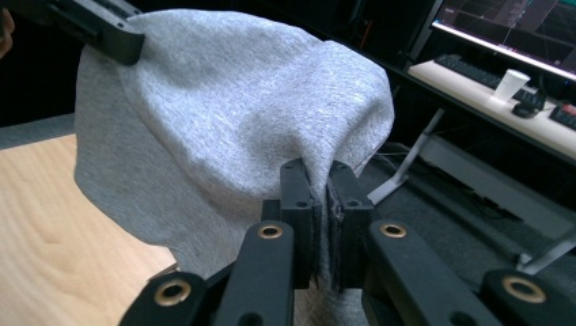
the paper cup at pixel [510, 84] range from camera = 105 centimeters
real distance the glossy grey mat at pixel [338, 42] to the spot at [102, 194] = not in the image
